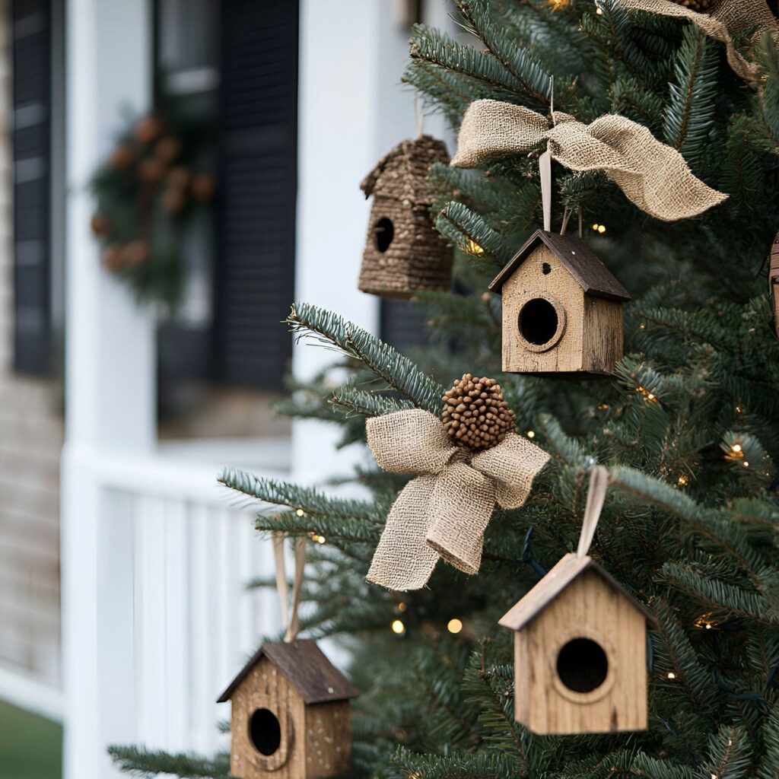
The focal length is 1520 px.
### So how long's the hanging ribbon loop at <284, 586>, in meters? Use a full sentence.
Based on the photo, the length of the hanging ribbon loop at <284, 586> is estimated at 0.08m.

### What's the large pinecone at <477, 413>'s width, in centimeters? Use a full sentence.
Measured across, the large pinecone at <477, 413> comes to 4cm.

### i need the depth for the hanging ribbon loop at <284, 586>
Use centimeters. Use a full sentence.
Along the camera's viewing axis, the hanging ribbon loop at <284, 586> is 107cm out.

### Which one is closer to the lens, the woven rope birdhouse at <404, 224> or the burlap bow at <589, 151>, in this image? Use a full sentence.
Of the woven rope birdhouse at <404, 224> and the burlap bow at <589, 151>, nearest the camera position is the burlap bow.

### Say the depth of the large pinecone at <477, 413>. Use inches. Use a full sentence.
Looking through the camera, the large pinecone at <477, 413> is about 35in away.

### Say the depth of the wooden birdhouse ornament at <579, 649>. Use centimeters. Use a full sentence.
The wooden birdhouse ornament at <579, 649> appears at a camera distance of 88cm.

